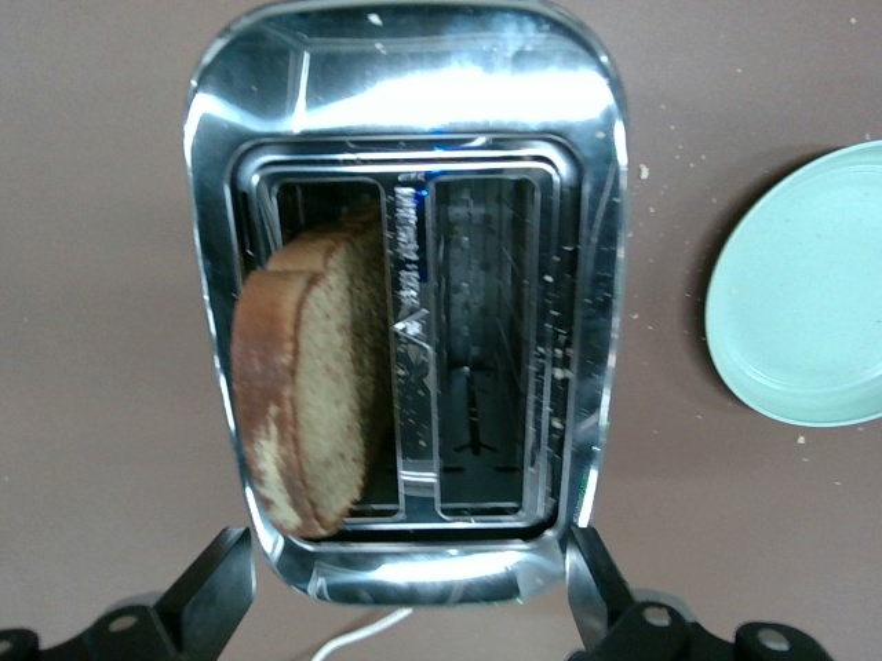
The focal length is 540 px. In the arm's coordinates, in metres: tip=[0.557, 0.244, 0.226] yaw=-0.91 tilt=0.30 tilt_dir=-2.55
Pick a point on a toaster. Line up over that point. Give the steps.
Toaster: pixel (466, 117)
Where the gripper would land: (421, 441)
Gap right in the image: about 0.020 m
Gap up in the image: about 0.120 m
Image right, in the arm's axes = (cos(yaw), sin(yaw)) = (cos(-0.91), sin(-0.91)) = (0.614, -0.790)
Image up, in the arm's axes = (-sin(yaw), cos(yaw)) = (0.790, 0.614)
Move = gap right * image right + gap up * image up = 0.020 * (0.614, -0.790) + 0.120 * (0.790, 0.614) = (0.107, 0.058) m
Goal = tip + move = (0.557, 0.244) + (0.107, 0.058) = (0.664, 0.302) m
Length of the move = sqrt(0.107^2 + 0.058^2) = 0.122 m
Lined up already (within 0.02 m)? 0.122 >= 0.02, so no
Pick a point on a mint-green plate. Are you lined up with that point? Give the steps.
Mint-green plate: pixel (794, 295)
Where the gripper would land: (421, 441)
Gap right in the image: about 0.254 m
Gap up in the image: about 0.000 m
Image right, in the arm's axes = (cos(yaw), sin(yaw)) = (cos(-0.91), sin(-0.91)) = (0.614, -0.790)
Image up, in the arm's axes = (-sin(yaw), cos(yaw)) = (0.790, 0.614)
Move = gap right * image right + gap up * image up = 0.254 * (0.614, -0.790) + 0.000 * (0.790, 0.614) = (0.156, -0.201) m
Goal = tip + move = (0.557, 0.244) + (0.156, -0.201) = (0.713, 0.043) m
Length of the move = sqrt(0.156^2 + (-0.201)^2) = 0.254 m
Lined up (within 0.02 m)? 0.254 >= 0.02, so no
